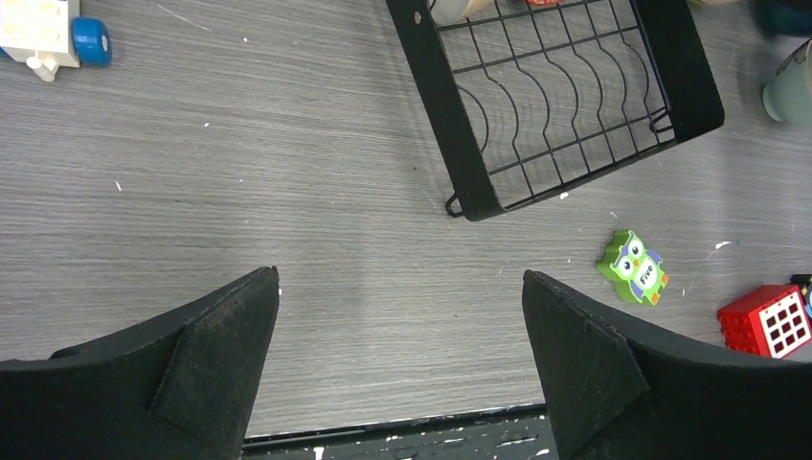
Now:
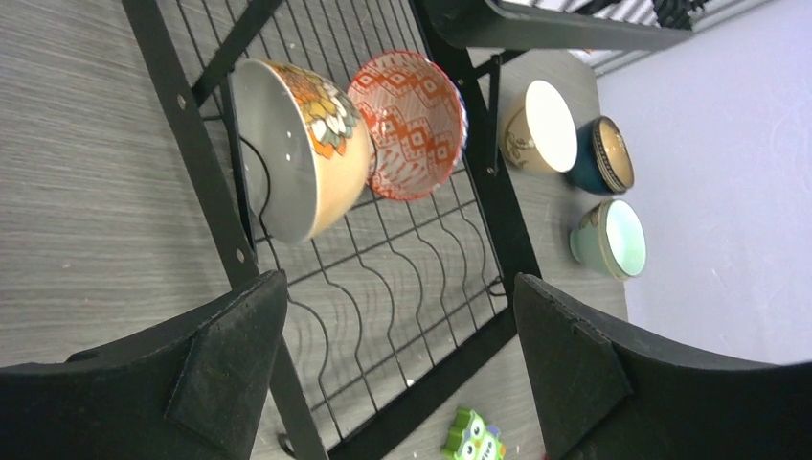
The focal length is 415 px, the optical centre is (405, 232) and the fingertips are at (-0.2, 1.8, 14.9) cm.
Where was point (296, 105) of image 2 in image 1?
out of view
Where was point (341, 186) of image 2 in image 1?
out of view
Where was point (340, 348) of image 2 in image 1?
[498, 147]
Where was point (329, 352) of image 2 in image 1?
[488, 148]
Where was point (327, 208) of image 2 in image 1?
out of view
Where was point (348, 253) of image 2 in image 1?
[505, 55]
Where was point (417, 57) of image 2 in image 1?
out of view
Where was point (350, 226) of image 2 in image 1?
[506, 28]
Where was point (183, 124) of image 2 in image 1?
out of view
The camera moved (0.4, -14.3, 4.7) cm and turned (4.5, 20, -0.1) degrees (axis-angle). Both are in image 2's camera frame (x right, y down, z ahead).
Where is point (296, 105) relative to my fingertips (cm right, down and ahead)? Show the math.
In image 1: out of view, so can't triangulate
Depth by eye ≈ 21.3 cm
Right of the camera = (x − centre x) × depth ÷ focal length = (296 − 405) × 21.3 ÷ 415 = -5.6 cm
Down from the camera = (y − centre y) × depth ÷ focal length = (105 − 232) × 21.3 ÷ 415 = -6.5 cm
Offset = (right, down, depth) − fingertips = (-5.6, -6.5, 21.3) − (-0.2, 1.8, 14.9) = (-5.4, -8.3, 6.4) cm
Between the fingers? no
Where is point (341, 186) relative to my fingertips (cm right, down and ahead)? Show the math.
In image 1: out of view, so can't triangulate
Depth by eye ≈ 23.9 cm
Right of the camera = (x − centre x) × depth ÷ focal length = (341 − 405) × 23.9 ÷ 415 = -3.7 cm
Down from the camera = (y − centre y) × depth ÷ focal length = (186 − 232) × 23.9 ÷ 415 = -2.6 cm
Offset = (right, down, depth) − fingertips = (-3.7, -2.6, 23.9) − (-0.2, 1.8, 14.9) = (-3.5, -4.4, 9.0) cm
Between the fingers? no
